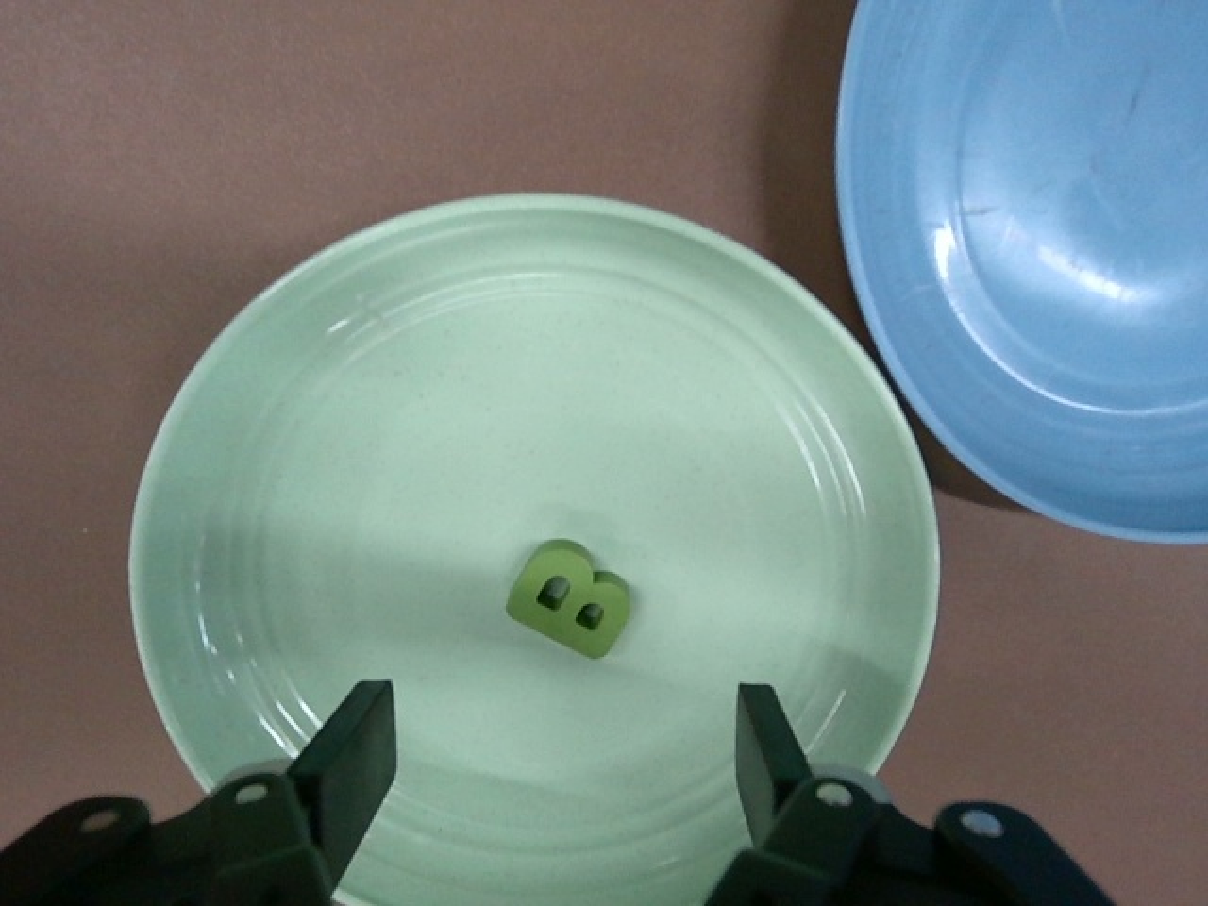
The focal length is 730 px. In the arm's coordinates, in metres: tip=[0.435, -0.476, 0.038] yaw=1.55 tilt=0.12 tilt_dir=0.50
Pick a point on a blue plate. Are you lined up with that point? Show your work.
Blue plate: at (1025, 140)
Where the gripper would land: (563, 650)
Gap right in the picture ~ 0.121 m
Gap up in the picture ~ 0.134 m
Picture right, in the arm's axes = (cos(yaw), sin(yaw)) = (cos(1.55), sin(1.55)) = (0.021, 1.000)
Picture up, in the arm's axes = (-sin(yaw), cos(yaw)) = (-1.000, 0.021)
Move = gap right * picture right + gap up * picture up = 0.121 * (0.021, 1.000) + 0.134 * (-1.000, 0.021) = (-0.131, 0.124) m
Goal = tip + move = (0.435, -0.476) + (-0.131, 0.124) = (0.304, -0.352) m
Distance to move = sqrt((-0.131)**2 + 0.124**2) = 0.180 m
Lined up (within 0.02 m)? 0.180 >= 0.02, so no
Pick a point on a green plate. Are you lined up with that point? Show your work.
Green plate: at (493, 378)
Where the gripper would land: (563, 650)
Gap right in the picture ~ -0.016 m
Gap up in the picture ~ 0.077 m
Picture right, in the arm's axes = (cos(yaw), sin(yaw)) = (cos(1.55), sin(1.55)) = (0.021, 1.000)
Picture up, in the arm's axes = (-sin(yaw), cos(yaw)) = (-1.000, 0.021)
Move = gap right * picture right + gap up * picture up = -0.016 * (0.021, 1.000) + 0.077 * (-1.000, 0.021) = (-0.077, -0.014) m
Goal = tip + move = (0.435, -0.476) + (-0.077, -0.014) = (0.358, -0.490) m
Distance to move = sqrt((-0.077)**2 + (-0.014)**2) = 0.078 m
Lined up (within 0.02 m)? 0.078 >= 0.02, so no
